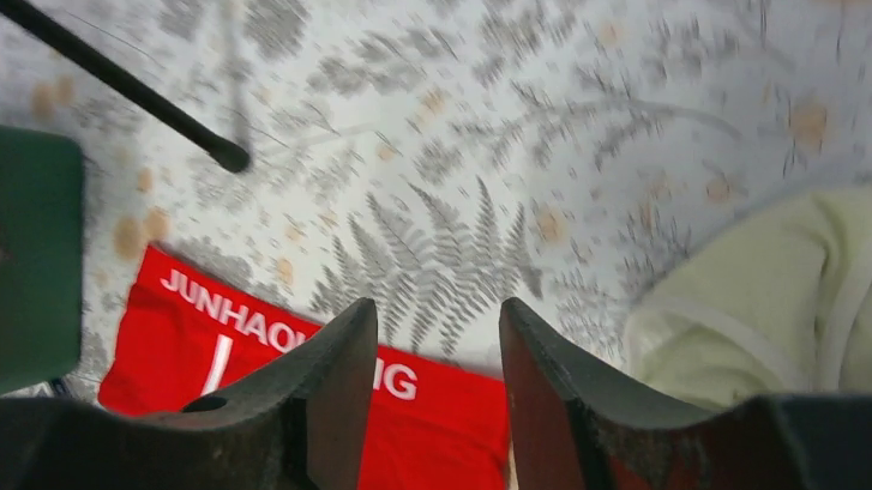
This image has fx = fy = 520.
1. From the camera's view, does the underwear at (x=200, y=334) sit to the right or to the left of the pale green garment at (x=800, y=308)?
left
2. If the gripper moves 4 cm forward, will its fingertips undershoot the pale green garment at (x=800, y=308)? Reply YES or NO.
NO.
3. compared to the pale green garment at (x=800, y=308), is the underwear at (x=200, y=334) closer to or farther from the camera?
farther
